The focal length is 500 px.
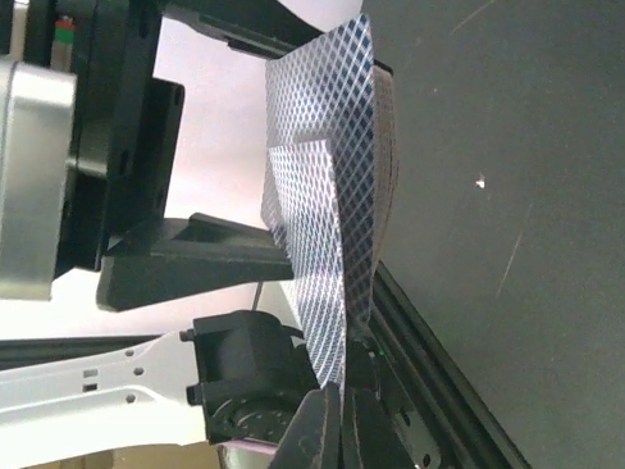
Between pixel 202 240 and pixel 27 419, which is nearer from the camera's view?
pixel 202 240

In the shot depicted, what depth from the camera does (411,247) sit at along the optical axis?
1.268ft

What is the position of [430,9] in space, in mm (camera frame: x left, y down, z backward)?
(-90, -170, -376)

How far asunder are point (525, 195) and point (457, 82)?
10.5 cm

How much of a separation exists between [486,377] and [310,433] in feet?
0.863

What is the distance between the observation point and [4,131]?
0.082 m

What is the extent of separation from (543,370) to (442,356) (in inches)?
3.41

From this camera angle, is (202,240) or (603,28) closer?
(202,240)

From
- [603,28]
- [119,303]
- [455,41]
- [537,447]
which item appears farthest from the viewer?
[455,41]

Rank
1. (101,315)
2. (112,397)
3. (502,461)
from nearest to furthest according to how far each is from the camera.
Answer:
(502,461) → (112,397) → (101,315)

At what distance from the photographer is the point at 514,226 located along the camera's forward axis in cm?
28.9

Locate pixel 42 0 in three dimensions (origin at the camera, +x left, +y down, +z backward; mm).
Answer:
(68, -59, -129)

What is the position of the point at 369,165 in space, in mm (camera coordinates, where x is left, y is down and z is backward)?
(-13, -15, -112)

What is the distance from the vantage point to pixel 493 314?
0.301 m

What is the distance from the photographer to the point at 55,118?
8.5 centimetres

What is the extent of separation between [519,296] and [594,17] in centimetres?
15.1

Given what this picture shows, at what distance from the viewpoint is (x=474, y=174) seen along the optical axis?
32.4 centimetres

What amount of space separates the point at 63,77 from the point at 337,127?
6.2 centimetres

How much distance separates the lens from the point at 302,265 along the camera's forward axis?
14.5 centimetres

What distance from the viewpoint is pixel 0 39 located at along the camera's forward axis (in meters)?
0.082

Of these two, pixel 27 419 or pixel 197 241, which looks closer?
pixel 197 241

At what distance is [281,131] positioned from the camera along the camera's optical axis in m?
0.157

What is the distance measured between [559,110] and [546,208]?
0.052 m
